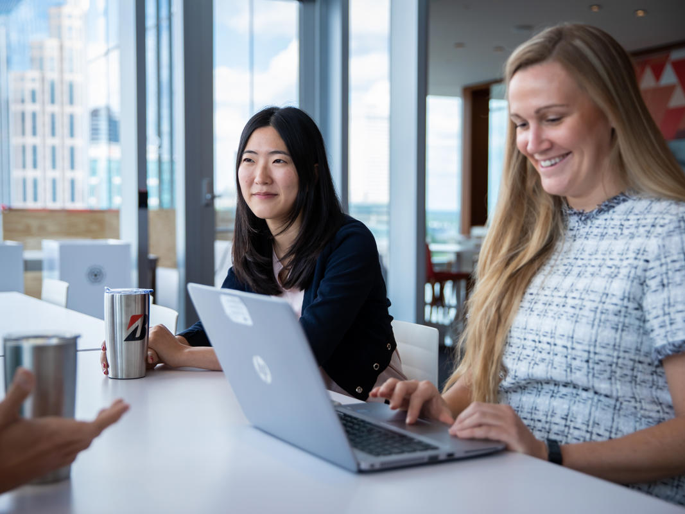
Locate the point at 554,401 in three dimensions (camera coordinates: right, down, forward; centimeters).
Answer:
(36, 25, 120)

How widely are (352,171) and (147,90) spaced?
1.31 m

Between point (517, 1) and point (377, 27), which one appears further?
point (517, 1)

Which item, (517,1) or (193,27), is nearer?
(193,27)

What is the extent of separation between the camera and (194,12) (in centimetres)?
379

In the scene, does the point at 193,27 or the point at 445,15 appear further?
the point at 445,15

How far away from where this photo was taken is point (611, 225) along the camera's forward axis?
1204 millimetres

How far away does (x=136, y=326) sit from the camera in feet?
4.33

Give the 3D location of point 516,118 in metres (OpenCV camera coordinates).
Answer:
(0.32, -0.25, 1.28)

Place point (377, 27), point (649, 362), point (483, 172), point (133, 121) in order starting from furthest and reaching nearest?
1. point (483, 172)
2. point (377, 27)
3. point (133, 121)
4. point (649, 362)

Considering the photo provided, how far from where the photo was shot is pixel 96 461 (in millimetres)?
844

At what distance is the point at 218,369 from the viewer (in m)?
1.45

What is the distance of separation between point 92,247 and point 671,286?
3.12 metres

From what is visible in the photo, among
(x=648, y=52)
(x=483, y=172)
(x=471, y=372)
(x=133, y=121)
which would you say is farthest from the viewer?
(x=483, y=172)

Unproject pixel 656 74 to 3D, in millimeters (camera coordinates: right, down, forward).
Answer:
(3663, -2132, 8223)

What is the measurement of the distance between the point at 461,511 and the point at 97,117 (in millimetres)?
5999

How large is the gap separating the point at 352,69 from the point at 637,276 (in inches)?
135

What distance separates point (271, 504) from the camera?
2.33ft

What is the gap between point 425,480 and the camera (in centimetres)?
78

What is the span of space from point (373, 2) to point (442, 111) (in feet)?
21.7

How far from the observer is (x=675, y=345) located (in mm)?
1004

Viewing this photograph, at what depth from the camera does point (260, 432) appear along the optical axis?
978 mm

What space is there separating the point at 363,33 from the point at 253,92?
79 centimetres
